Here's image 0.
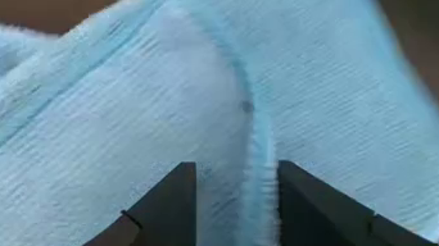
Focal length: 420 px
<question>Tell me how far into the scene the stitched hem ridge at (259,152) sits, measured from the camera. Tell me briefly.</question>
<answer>Approximately 11.5 centimetres.</answer>
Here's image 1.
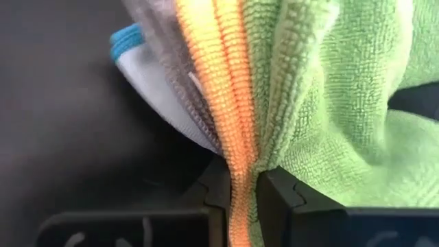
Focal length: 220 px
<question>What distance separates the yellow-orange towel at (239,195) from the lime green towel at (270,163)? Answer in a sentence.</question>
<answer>I get 1.9 centimetres.</answer>
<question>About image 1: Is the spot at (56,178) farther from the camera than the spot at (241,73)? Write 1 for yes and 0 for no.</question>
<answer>1</answer>
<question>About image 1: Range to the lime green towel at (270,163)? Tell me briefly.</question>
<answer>Roughly 8.9 centimetres.</answer>
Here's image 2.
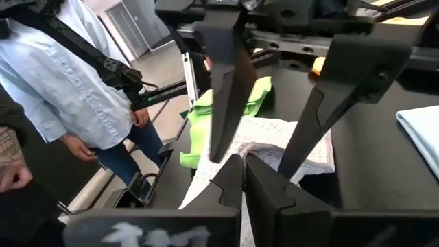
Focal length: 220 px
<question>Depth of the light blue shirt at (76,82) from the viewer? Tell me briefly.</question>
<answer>Somewhere near 70.5 centimetres.</answer>
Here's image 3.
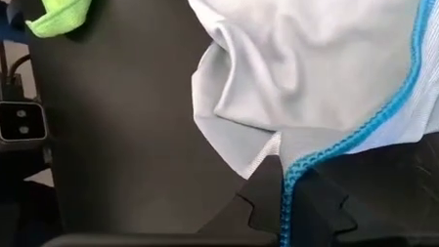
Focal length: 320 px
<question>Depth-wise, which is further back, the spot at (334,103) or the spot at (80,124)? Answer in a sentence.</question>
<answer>The spot at (80,124), it's more distant.</answer>
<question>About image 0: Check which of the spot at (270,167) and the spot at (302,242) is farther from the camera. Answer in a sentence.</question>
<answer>The farther one is the spot at (270,167).</answer>
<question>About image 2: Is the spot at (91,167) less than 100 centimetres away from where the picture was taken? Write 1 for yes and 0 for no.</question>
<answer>0</answer>
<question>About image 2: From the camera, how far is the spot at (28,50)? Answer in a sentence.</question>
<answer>It's about 60.7 centimetres away.</answer>
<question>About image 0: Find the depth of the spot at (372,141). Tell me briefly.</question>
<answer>Depth: 12.8 centimetres.</answer>
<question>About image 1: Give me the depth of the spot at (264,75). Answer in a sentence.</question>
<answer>That's 8.7 centimetres.</answer>
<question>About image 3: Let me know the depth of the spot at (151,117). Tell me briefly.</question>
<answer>Estimated at 29.1 centimetres.</answer>
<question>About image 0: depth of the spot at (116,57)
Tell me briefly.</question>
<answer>Looks like 11.7 centimetres.</answer>
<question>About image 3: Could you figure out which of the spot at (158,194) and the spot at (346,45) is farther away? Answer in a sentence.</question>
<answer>The spot at (158,194), it's more distant.</answer>
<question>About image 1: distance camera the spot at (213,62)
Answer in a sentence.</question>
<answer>I'd estimate 8.3 centimetres.</answer>
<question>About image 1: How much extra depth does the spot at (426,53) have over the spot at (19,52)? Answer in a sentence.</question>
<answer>It's 3.9 centimetres deeper.</answer>
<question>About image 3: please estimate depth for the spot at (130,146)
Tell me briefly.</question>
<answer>About 30.3 centimetres.</answer>
